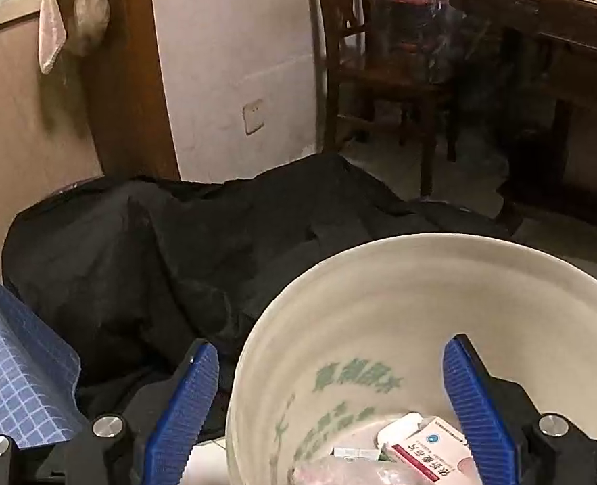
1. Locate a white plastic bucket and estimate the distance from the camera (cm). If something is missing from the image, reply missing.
<466, 286>, 27.1 centimetres
